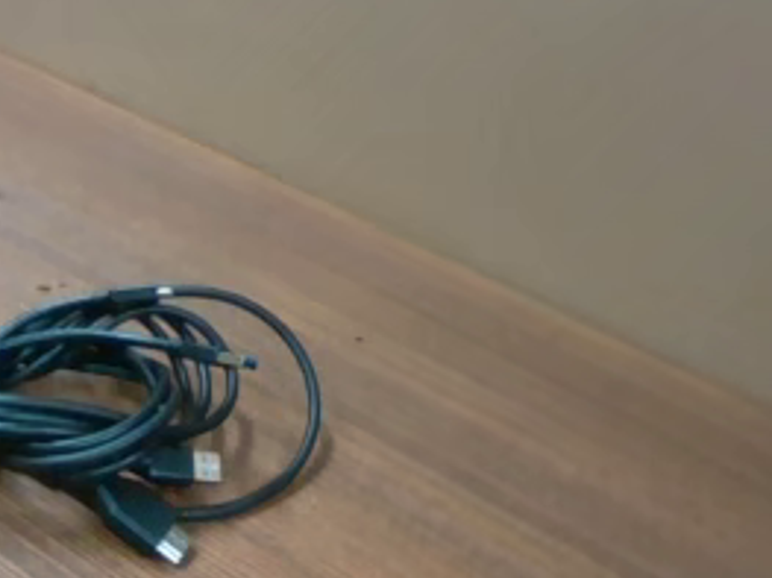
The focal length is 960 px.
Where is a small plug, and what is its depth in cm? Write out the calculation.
Location: (136, 517)
Opposite edges: (100, 485), (185, 553)
Span in the image = √((185 - 100)² + (553 - 485)²) = 109 px
Physical span ≈ 4.0 cm
Depth = focal length · physical span / span in the image = 960 · 4.0 / 109 = 35.2 cm
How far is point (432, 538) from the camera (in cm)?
39.9
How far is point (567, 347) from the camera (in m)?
0.593
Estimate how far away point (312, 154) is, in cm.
69.9
